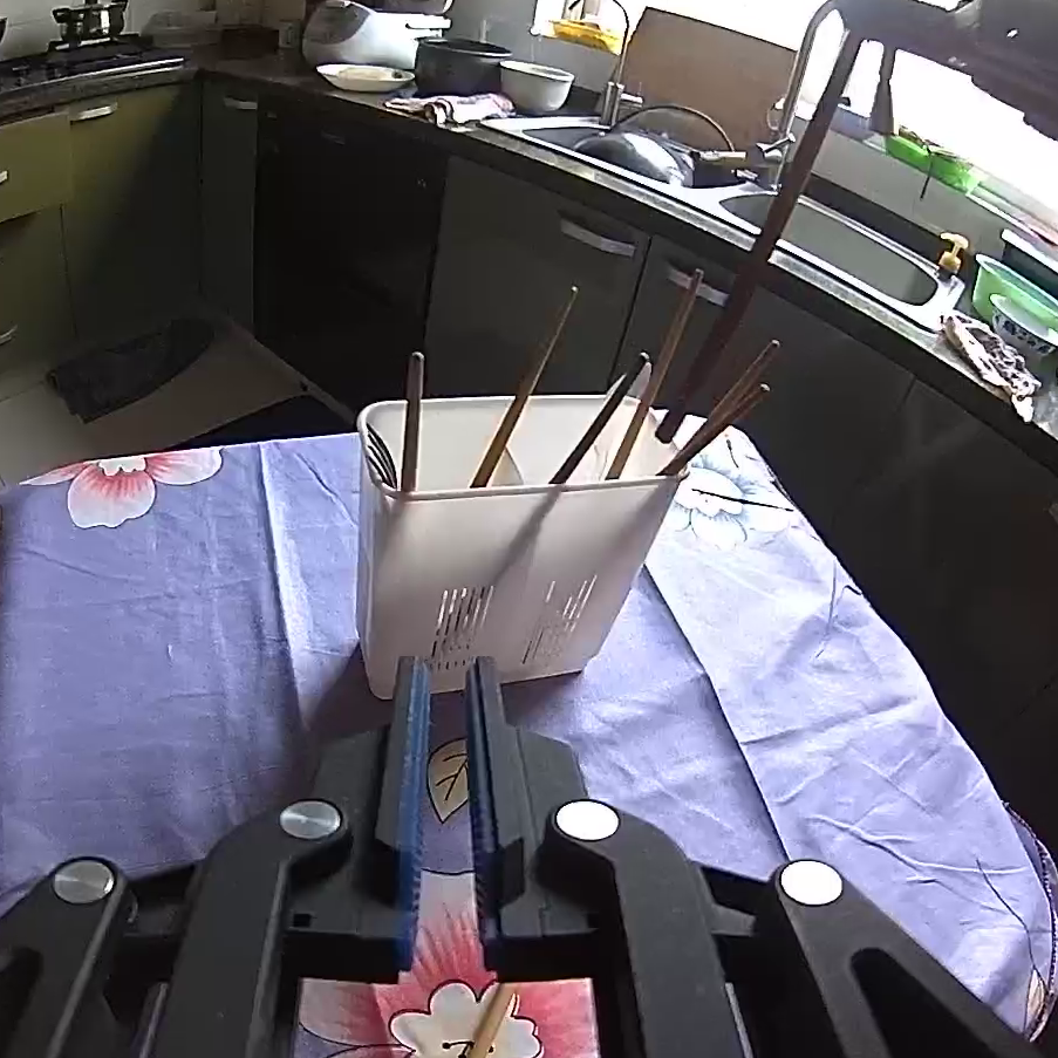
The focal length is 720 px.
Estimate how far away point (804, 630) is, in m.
0.461
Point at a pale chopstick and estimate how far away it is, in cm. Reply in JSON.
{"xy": [497, 1009], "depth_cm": 26.8}
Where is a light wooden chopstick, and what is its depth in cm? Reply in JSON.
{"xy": [413, 438], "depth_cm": 24.9}
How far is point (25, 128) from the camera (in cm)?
120.6
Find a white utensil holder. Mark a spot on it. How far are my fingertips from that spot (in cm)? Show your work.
Where the fingertips would meet: pixel (441, 693), depth ≈ 13.1 cm
White utensil holder: pixel (517, 570), depth ≈ 32.8 cm
Forward = object depth − fingertip depth = 32.8 − 13.1 = 19.7 cm
Right of the fingertips ≈ 3.4 cm
Down from the fingertips ≈ -0.5 cm
Total distance = √(forward² + right² + down²) = √(19.7² + 3.4² + (-0.5)²) = 20.0 cm
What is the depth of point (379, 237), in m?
1.335
